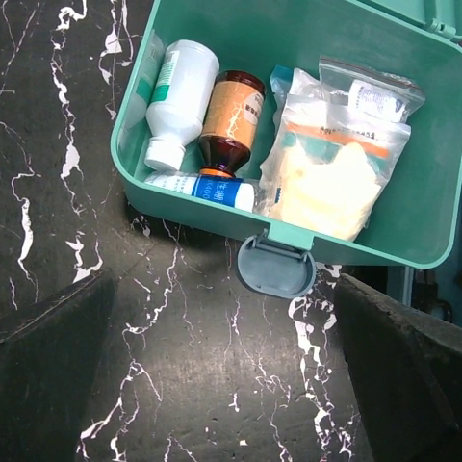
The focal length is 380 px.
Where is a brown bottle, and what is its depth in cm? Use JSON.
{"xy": [230, 120], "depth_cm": 29.4}
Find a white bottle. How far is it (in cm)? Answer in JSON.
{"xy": [178, 101], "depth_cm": 28.5}
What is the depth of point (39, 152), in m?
0.302
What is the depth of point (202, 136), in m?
0.301
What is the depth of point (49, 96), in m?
0.307
